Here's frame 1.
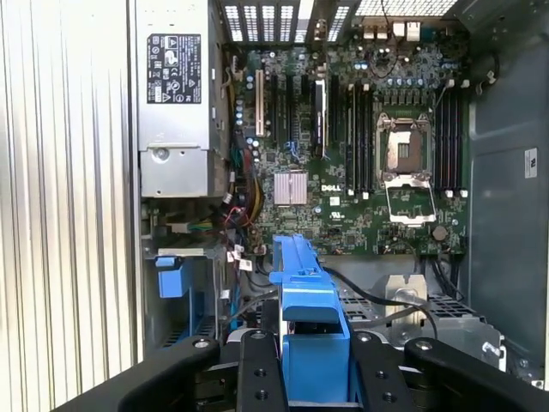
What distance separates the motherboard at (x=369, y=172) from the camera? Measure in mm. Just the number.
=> 464
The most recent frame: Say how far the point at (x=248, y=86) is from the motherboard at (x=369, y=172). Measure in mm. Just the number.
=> 201
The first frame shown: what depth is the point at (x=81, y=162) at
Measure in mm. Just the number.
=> 491
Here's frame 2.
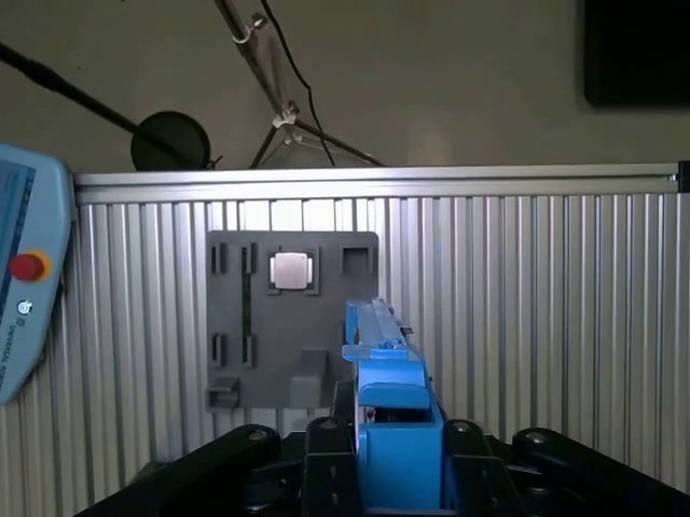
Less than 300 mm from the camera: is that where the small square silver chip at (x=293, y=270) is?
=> no
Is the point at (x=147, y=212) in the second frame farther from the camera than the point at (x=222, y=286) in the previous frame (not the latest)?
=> yes
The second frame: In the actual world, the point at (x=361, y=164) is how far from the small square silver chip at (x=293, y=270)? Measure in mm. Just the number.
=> 853
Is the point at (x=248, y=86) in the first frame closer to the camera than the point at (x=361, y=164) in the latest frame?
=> yes
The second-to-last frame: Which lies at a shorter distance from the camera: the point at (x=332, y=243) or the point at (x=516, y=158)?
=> point at (x=516, y=158)
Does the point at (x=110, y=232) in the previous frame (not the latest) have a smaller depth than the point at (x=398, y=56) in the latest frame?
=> yes
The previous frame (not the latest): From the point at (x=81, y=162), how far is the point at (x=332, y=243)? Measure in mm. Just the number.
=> 380
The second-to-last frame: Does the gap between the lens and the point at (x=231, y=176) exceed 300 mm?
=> yes
